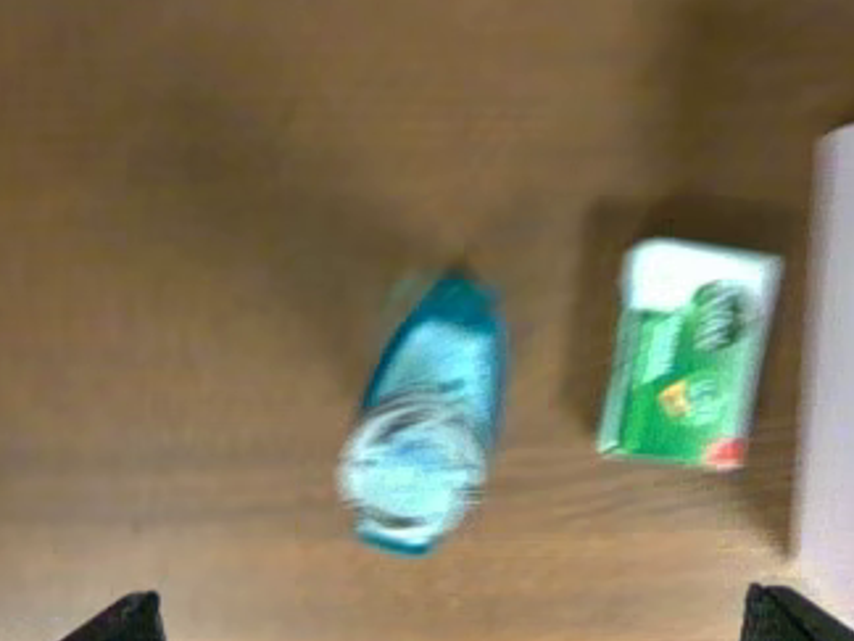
1. Can you tell whether the green carton @ column 694, row 288 is broader than 3.1 cm? (Y/N)
Y.
2. What is the real-world size of the green carton @ column 694, row 288 at its longest?
~8.8 cm.
